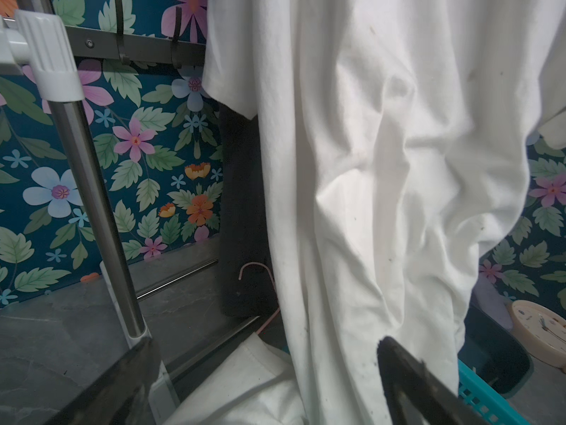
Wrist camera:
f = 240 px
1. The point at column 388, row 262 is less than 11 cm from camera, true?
no
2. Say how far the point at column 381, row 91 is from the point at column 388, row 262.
Estimated: 13.9 cm.
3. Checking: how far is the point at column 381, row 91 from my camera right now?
Somewhere near 18.6 cm.
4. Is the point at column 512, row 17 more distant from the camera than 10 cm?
yes
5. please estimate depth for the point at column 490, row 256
I'd say 69.7 cm.
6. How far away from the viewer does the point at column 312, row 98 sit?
It's 19.2 cm away.
